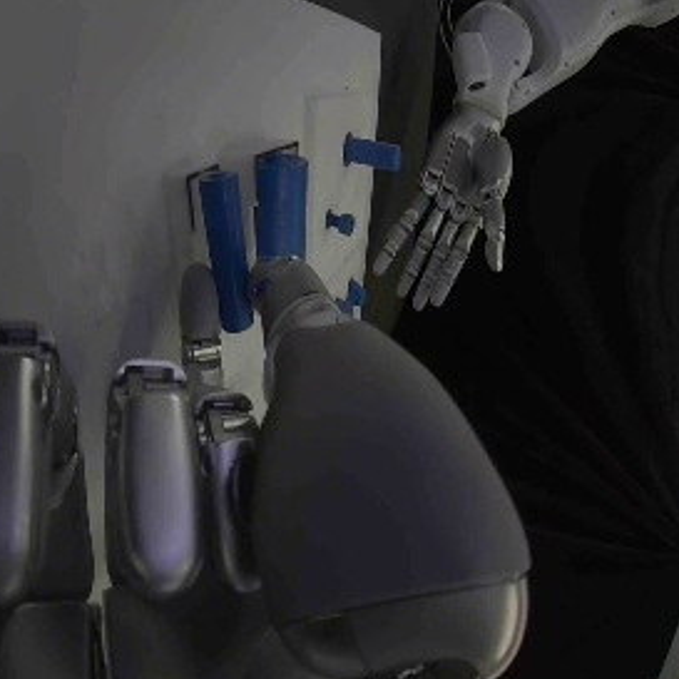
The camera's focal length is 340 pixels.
Q: What's nearer the camera in this picture, the spot at [88, 63] or the spot at [227, 16]?
A: The spot at [88, 63]
Q: Report the depth value at the spot at [8, 192]. Round it.
A: Around 0.05 metres
Q: whats closer to the camera the spot at [259, 16] or the spot at [58, 48]
A: The spot at [58, 48]
Q: In the actual world, the spot at [8, 192] is how far from the spot at [259, 16]? Round it.
A: Around 0.11 metres
Q: Is the spot at [41, 75] nearer to the point the photo was taken from than the spot at [145, 157]? Write 1 for yes and 0 for no.
A: 1
Q: Compute the norm of the vector from the spot at [145, 157] to the spot at [41, 75]. Round it.
A: Around 0.04 metres
Q: What's the straight distance from the spot at [58, 48] over to the spot at [227, 16]? Round it.
A: Around 0.07 metres
